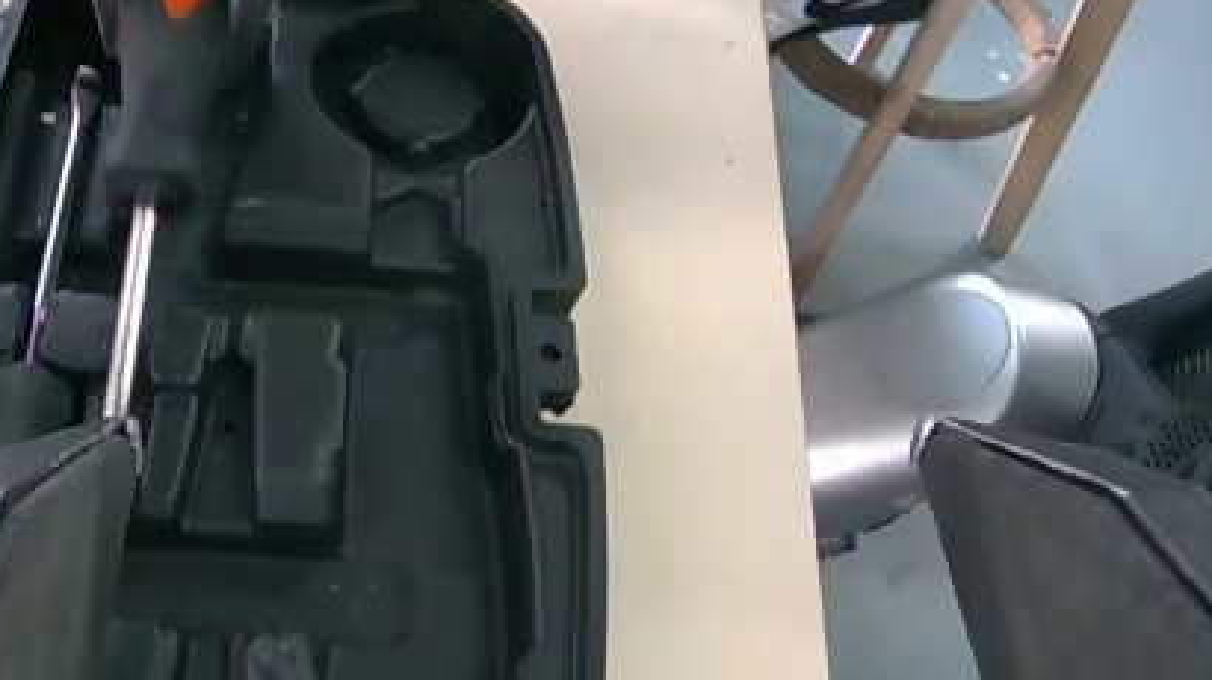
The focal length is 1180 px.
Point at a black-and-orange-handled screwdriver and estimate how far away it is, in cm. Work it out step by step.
Pixel: (178, 34)
Opposite edges: (98, 152), (203, 170)
Size in pixels = sqrt((203 - 98)**2 + (170 - 152)**2) = 107 px
Physical size ~ 2.1 cm
Distance = focal length * physical size / size in pixels = 1180 * 2.1 / 107 = 23.2 cm
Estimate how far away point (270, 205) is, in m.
0.255
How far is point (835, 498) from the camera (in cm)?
46.2
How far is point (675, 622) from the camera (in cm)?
23.7
